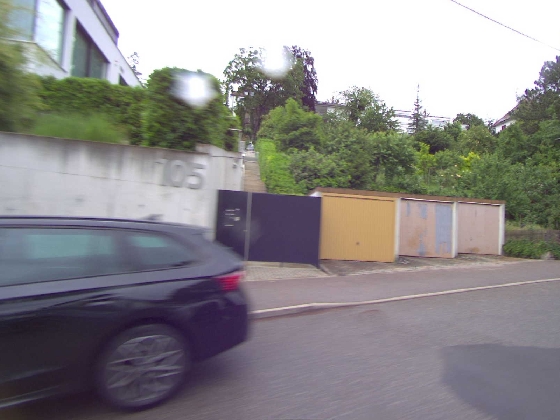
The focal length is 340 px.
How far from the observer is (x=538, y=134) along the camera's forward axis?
32.6 metres

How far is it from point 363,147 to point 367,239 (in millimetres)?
12671

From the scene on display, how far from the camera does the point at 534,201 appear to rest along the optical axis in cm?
2356

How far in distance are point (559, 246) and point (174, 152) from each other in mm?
14375

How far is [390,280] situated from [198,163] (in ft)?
16.5

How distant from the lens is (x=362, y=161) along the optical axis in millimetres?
19168

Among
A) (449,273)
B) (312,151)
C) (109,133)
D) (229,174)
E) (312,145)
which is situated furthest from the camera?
(312,145)

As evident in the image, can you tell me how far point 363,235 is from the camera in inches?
459

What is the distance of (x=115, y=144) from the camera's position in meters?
7.75

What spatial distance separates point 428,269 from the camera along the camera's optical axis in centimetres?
948

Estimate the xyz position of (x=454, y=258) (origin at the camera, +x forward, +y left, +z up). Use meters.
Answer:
(11.93, -6.23, -1.65)

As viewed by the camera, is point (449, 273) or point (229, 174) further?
point (229, 174)

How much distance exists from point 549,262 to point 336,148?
46.1 feet

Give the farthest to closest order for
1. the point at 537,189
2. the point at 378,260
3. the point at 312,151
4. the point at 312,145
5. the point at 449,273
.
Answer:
the point at 537,189 → the point at 312,145 → the point at 312,151 → the point at 378,260 → the point at 449,273

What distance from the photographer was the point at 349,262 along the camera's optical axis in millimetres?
10638

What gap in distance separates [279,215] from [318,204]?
1.23 metres

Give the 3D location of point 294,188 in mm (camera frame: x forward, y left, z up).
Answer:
(16741, -743, 997)

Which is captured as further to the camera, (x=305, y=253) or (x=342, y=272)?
(x=305, y=253)

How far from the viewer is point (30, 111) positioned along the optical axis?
10.2 meters

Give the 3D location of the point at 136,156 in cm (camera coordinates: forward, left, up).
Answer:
(676, 274, 98)

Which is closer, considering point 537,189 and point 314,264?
point 314,264

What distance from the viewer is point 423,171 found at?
112ft

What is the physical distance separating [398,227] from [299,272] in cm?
595
